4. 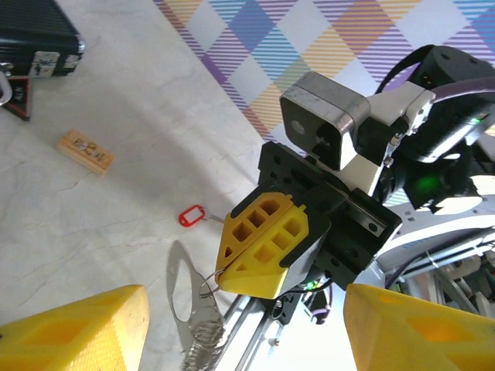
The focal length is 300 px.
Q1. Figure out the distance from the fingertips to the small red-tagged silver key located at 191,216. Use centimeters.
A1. 35.0

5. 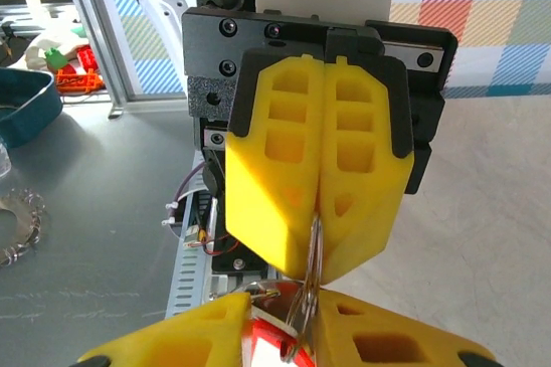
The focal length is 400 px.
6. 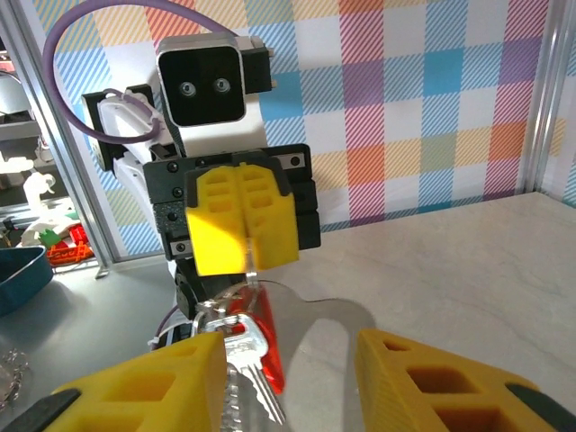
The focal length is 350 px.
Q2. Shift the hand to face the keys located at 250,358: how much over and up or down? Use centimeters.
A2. 1.5 left, 4.2 down

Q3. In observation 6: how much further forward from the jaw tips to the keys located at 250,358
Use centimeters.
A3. 3.5

